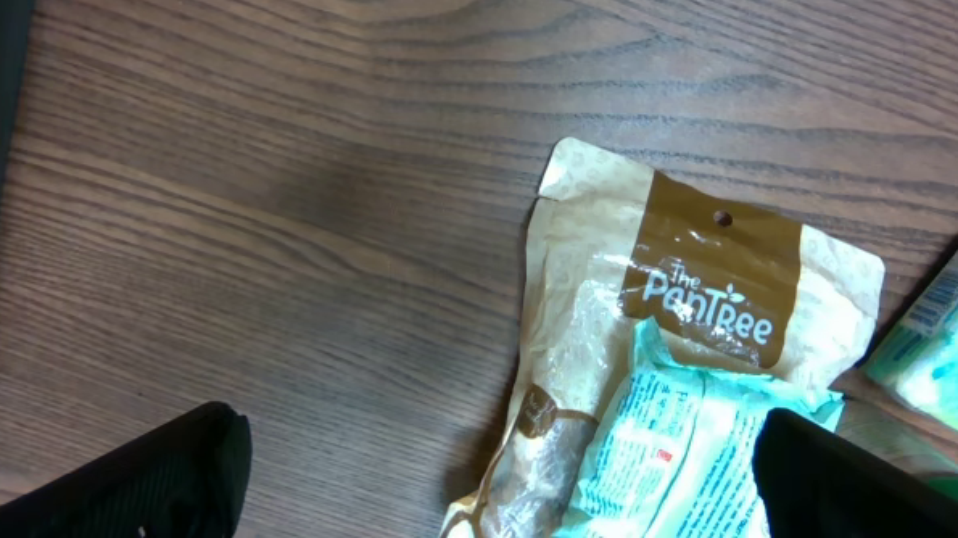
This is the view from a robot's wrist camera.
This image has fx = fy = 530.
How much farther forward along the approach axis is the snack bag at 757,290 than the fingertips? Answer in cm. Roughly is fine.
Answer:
11 cm forward.
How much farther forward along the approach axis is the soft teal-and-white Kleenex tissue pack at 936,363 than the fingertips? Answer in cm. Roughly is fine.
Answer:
10 cm forward.
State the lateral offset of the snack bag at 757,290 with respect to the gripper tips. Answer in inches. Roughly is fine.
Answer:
I'd say 4 in right.
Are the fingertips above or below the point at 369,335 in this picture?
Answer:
The fingertips appear below the point at 369,335 in the picture.
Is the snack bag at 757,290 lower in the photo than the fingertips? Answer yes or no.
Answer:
No.
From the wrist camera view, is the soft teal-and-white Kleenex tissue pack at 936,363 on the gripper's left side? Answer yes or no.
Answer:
No.
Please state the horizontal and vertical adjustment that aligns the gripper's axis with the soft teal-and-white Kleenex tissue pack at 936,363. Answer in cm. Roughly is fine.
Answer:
The gripper should go 18 cm right and 6 cm down.
